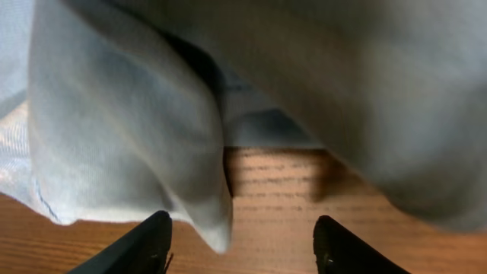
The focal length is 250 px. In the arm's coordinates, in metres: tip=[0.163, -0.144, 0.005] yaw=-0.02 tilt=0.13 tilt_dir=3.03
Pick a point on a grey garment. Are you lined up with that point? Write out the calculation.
Grey garment: pixel (369, 67)
Where the gripper would land: (246, 199)
Gap right in the picture ≈ 0.039 m
Gap up in the picture ≈ 0.058 m
Picture right, in the arm's axes = (cos(yaw), sin(yaw)) = (cos(-0.02), sin(-0.02)) = (1.000, -0.020)
Picture up, in the arm's axes = (-sin(yaw), cos(yaw)) = (0.020, 1.000)
Move = gap right * picture right + gap up * picture up = 0.039 * (1.000, -0.020) + 0.058 * (0.020, 1.000) = (0.040, 0.057) m
Goal = tip + move = (0.163, -0.144) + (0.040, 0.057) = (0.203, -0.087) m
Distance to move = sqrt(0.040^2 + 0.057^2) = 0.070 m
Lined up (within 0.02 m)? 0.070 >= 0.02, so no
